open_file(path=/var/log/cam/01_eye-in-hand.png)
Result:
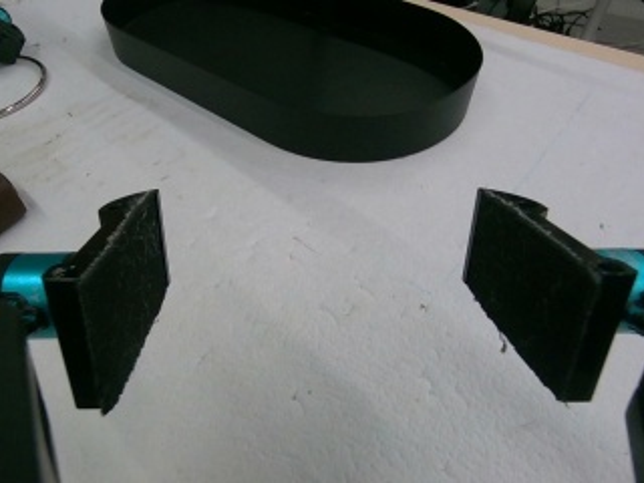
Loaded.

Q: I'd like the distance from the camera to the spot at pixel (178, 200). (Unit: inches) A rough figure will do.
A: Around 9 inches.
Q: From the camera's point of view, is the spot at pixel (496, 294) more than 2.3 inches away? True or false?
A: true
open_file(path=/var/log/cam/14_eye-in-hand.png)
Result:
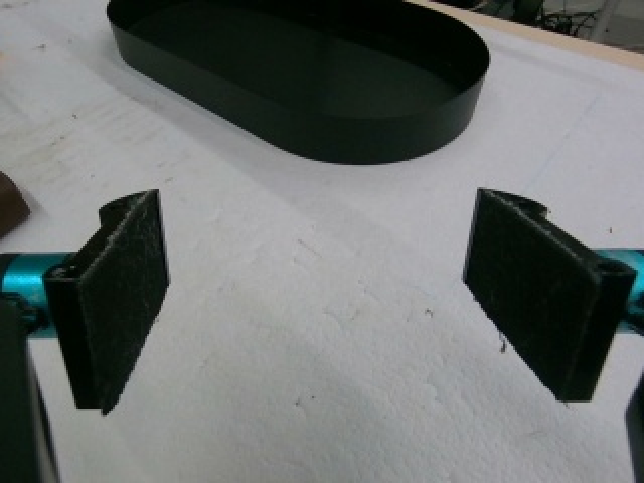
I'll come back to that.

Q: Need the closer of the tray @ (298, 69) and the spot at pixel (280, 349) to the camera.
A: The spot at pixel (280, 349) is the nearer one.
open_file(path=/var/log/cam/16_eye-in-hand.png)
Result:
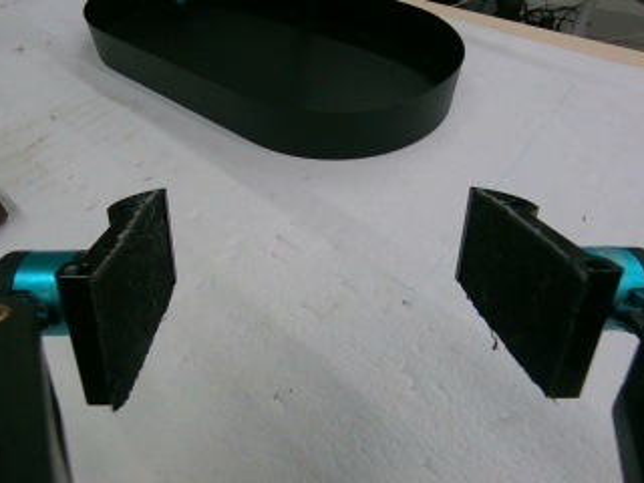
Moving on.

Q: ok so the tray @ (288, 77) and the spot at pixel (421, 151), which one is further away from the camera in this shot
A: The tray @ (288, 77) is farther.
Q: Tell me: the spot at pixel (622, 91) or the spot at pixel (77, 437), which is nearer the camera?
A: I'd say the spot at pixel (77, 437).
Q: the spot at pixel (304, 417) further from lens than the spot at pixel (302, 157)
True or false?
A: false
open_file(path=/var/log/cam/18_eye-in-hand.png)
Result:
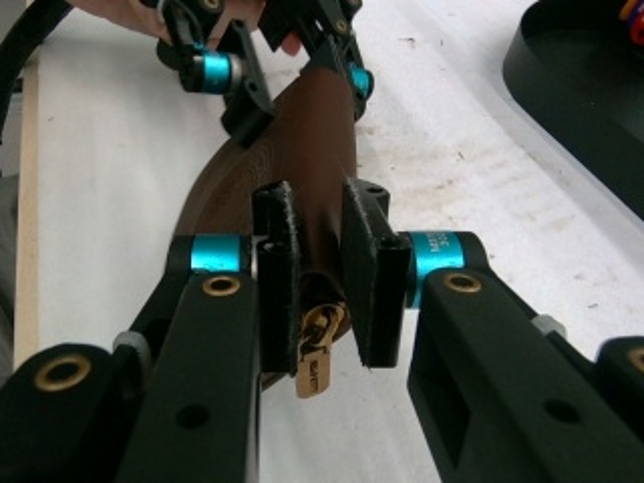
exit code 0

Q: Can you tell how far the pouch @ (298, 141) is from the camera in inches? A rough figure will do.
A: 5 inches.
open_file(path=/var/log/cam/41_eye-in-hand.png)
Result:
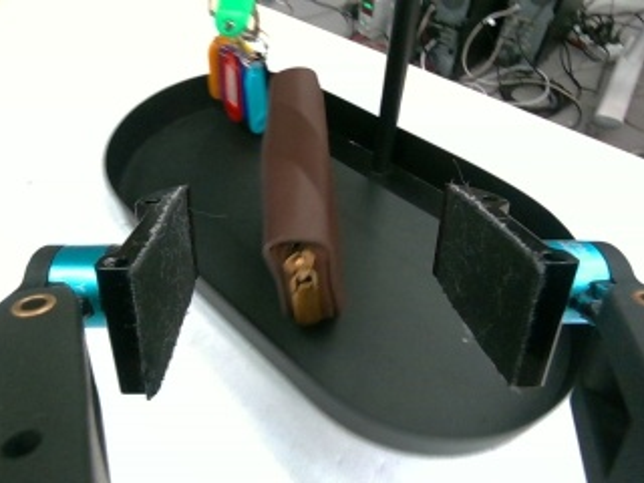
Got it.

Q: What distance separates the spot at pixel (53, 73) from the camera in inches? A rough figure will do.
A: 15 inches, roughly.
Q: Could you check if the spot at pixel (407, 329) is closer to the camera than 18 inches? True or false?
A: true
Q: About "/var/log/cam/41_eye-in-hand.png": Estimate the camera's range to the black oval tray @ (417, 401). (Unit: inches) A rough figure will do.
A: I'd say 8 inches.
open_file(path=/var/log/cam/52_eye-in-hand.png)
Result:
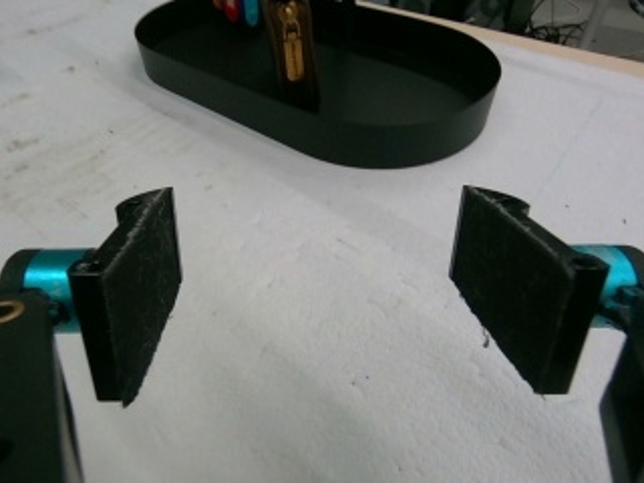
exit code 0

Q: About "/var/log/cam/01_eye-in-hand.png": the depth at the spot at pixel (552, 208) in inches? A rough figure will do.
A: Roughly 9 inches.
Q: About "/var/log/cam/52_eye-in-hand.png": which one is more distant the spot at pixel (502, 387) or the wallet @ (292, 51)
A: The wallet @ (292, 51) lies farther out.
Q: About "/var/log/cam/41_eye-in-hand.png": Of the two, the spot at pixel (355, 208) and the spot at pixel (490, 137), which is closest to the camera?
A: The spot at pixel (355, 208), it seems.
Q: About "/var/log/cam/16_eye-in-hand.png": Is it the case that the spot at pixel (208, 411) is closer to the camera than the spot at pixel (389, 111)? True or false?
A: true
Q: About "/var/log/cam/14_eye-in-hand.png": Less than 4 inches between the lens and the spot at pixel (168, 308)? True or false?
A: false
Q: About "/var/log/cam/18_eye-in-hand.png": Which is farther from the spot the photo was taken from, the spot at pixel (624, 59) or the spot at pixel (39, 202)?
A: That would be the spot at pixel (624, 59).
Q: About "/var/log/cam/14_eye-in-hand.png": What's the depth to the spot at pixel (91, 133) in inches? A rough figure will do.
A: It's 10 inches away.
